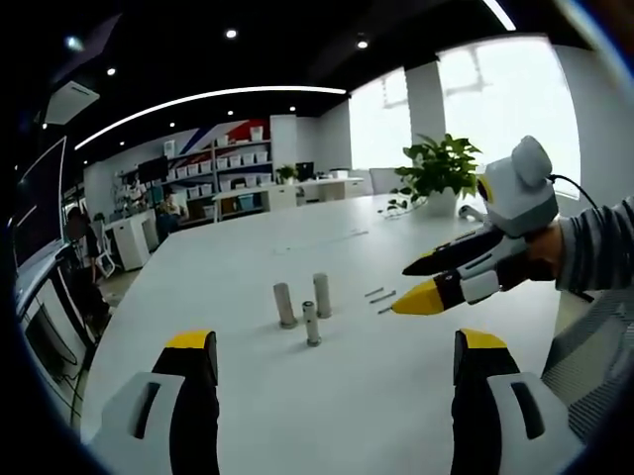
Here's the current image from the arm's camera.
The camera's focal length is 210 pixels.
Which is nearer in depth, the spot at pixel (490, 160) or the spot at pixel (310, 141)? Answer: The spot at pixel (490, 160).
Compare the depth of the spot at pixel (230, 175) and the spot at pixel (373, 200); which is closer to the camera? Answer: The spot at pixel (373, 200).
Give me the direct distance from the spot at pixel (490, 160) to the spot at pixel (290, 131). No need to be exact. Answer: About 4.7 meters.
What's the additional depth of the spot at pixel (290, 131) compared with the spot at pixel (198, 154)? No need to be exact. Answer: About 0.8 meters.
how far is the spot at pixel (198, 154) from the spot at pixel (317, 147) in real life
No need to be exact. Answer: About 3.2 meters.
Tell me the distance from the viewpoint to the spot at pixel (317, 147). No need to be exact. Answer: About 5.4 meters.
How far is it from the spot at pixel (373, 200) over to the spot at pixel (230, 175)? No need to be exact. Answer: About 4.3 meters.
